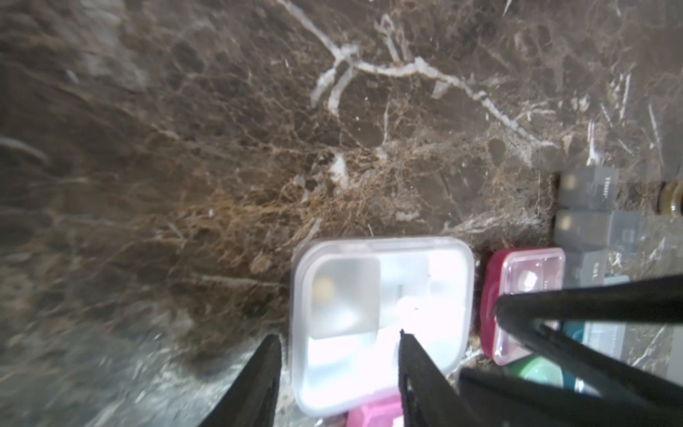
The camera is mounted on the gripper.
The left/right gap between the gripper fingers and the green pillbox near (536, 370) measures 5.6 inches right.
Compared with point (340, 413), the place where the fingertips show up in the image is higher.
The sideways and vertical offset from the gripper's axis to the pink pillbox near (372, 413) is 0.6 inches right and 1.7 inches down.
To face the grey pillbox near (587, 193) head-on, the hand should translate 7.0 inches right and 0.9 inches up.
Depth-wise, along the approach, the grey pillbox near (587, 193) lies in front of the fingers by 3.8 inches.
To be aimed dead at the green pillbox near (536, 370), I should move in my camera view down.
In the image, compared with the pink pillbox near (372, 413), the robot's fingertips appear higher.
